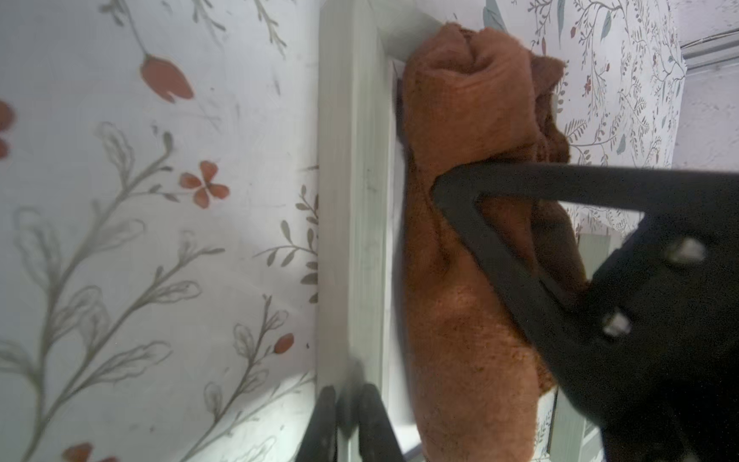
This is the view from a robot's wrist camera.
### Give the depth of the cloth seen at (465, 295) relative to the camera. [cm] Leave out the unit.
10.7

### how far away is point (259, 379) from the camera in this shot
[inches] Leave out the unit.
3.6

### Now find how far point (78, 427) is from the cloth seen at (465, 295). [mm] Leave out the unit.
117

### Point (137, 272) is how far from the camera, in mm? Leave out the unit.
70

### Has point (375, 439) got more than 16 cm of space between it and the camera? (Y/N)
N

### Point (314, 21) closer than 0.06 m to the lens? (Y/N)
N

